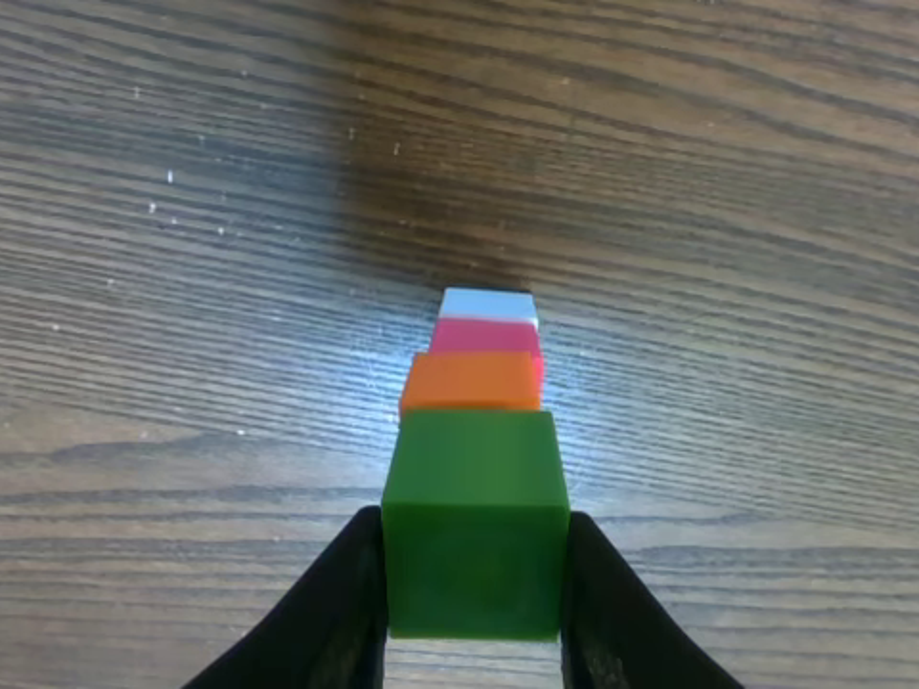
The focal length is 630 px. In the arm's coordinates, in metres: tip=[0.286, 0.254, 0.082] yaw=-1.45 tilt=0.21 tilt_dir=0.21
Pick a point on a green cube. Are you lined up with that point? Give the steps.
Green cube: pixel (475, 536)
Where the gripper would land: (473, 543)
Error right in the image ≈ 0.001 m
Error up in the image ≈ 0.009 m
Image right, in the arm's axes = (cos(yaw), sin(yaw)) = (cos(-1.45), sin(-1.45)) = (0.121, -0.993)
Image up, in the arm's axes = (-sin(yaw), cos(yaw)) = (0.993, 0.121)
Move = error right · image right + error up · image up = 0.001 · (0.121, -0.993) + 0.009 · (0.993, 0.121) = (0.009, 0.000) m
New position = tip + move = (0.286, 0.254) + (0.009, 0.000) = (0.295, 0.254) m
Distance to move = √(0.009² + 0.000²) = 0.009 m
Lined up (within 0.02 m)? 0.009 < 0.02, so yes
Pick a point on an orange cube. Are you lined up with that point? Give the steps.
Orange cube: pixel (473, 383)
Where the gripper would land: (473, 543)
Error right in the image ≈ -0.001 m
Error up in the image ≈ 0.019 m
Image right, in the arm's axes = (cos(yaw), sin(yaw)) = (cos(-1.45), sin(-1.45)) = (0.121, -0.993)
Image up, in the arm's axes = (-sin(yaw), cos(yaw)) = (0.993, 0.121)
Move = error right · image right + error up · image up = -0.001 · (0.121, -0.993) + 0.019 · (0.993, 0.121) = (0.019, 0.003) m
New position = tip + move = (0.286, 0.254) + (0.019, 0.003) = (0.305, 0.257) m
Distance to move = √(0.019² + 0.003²) = 0.019 m
Lined up (within 0.02 m)? 0.019 < 0.02, so yes
